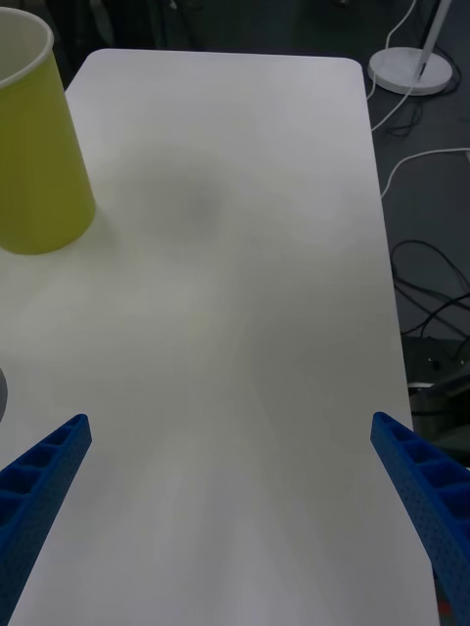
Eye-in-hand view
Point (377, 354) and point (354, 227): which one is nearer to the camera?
point (377, 354)
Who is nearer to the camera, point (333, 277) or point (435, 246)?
point (333, 277)
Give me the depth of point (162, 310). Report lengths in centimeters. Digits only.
48.8
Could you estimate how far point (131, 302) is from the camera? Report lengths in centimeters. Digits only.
49.7
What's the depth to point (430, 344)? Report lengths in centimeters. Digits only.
109.8
